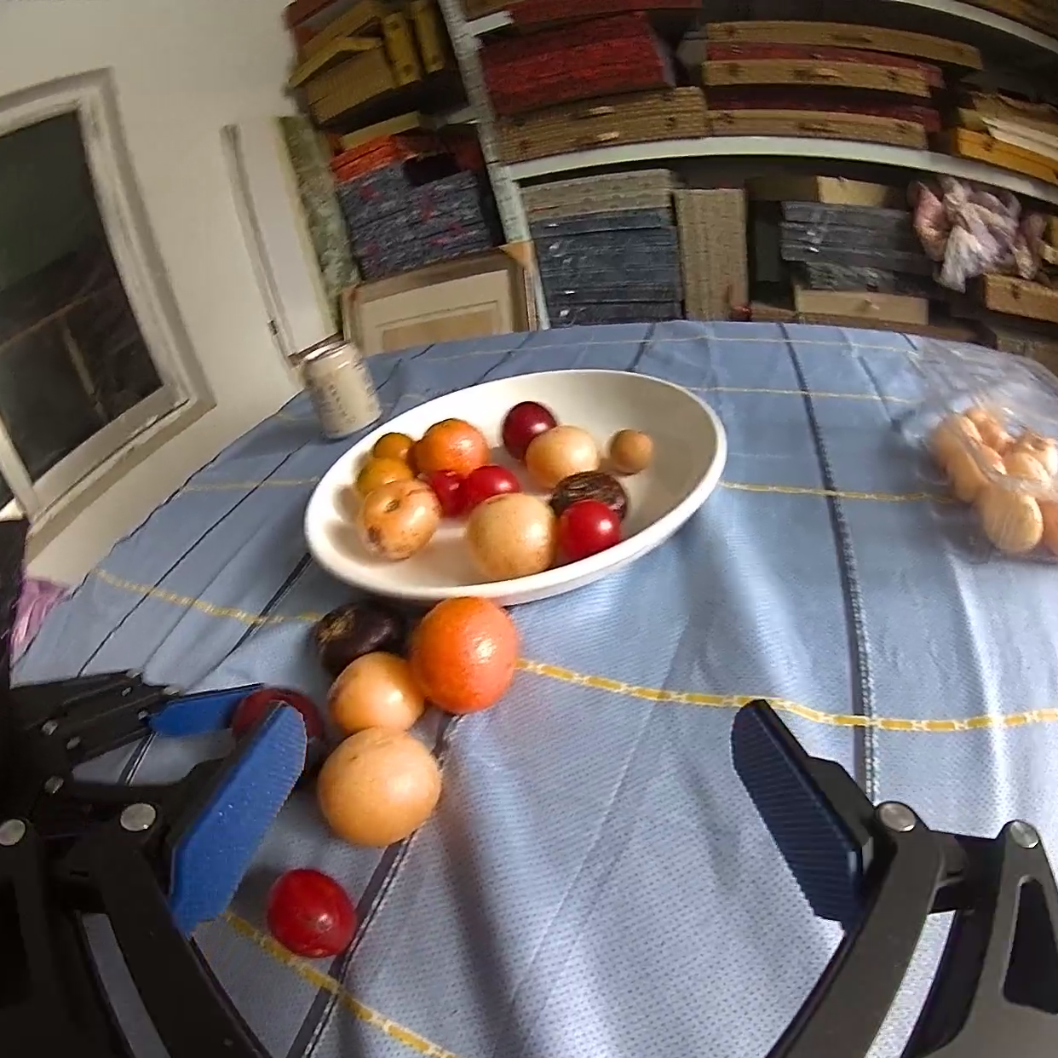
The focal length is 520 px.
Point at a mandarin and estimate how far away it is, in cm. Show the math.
Location: (465, 647)
Edge pixels: (463, 597), (463, 713)
Span in pixels = 713 − 597 = 116 px
True span ≈ 4.5 cm
Depth = focal length × true span / span in pixels = 520 × 4.5 / 116 = 20.2 cm
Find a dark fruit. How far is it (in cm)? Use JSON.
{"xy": [361, 629], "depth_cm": 24.0}
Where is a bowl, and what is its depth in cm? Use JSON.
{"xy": [602, 401], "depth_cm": 37.8}
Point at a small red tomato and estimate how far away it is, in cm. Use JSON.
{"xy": [309, 917], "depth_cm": 13.0}
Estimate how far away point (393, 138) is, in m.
1.228
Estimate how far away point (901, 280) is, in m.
0.858
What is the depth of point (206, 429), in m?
1.214
